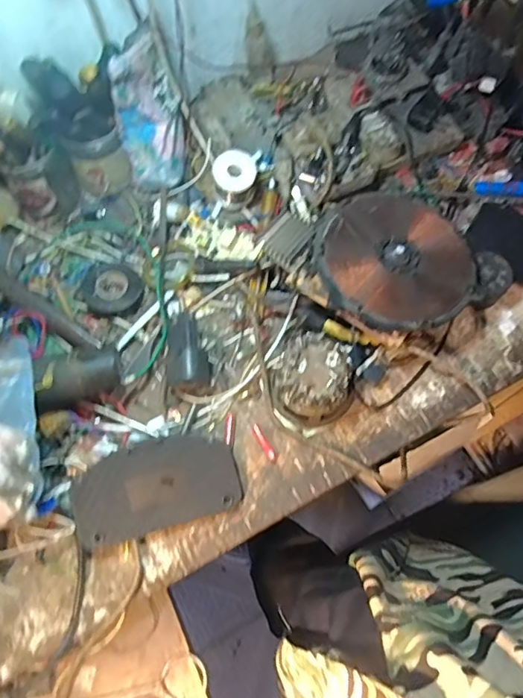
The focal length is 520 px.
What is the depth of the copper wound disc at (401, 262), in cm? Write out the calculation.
Edge pixels: (314, 263), (508, 263)
True size ≈ 22.2 cm
Size in pixels = 508 − 314 = 194 px
Distance from the camera = focal length × true size ÷ size in pixels = 520 × 22.2 ÷ 194 = 59.5 cm
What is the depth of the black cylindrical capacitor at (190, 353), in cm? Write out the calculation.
Edge pixels: (188, 312), (188, 392)
True size ≈ 9.1 cm
Size in pixels = 392 − 312 = 80 px
Distance from the camera = focal length × true size ÷ size in pixels = 520 × 9.1 ÷ 80 = 59.1 cm
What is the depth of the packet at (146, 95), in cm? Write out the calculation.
Edge pixels: (133, 32), (168, 189)
True size ≈ 19.3 cm
Size in pixels = √((168 − 133)² + (189 − 32)²) = 161 px
Distance from the camera = focal length × true size ÷ size in pixels = 520 × 19.3 ÷ 161 = 62.3 cm
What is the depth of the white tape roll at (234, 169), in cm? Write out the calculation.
Edge pixels: (211, 172), (257, 172)
True size ≈ 5.6 cm
Size in pixels = 257 − 211 = 46 px
Distance from the camera = focal length × true size ÷ size in pixels = 520 × 5.6 ÷ 46 = 63.3 cm
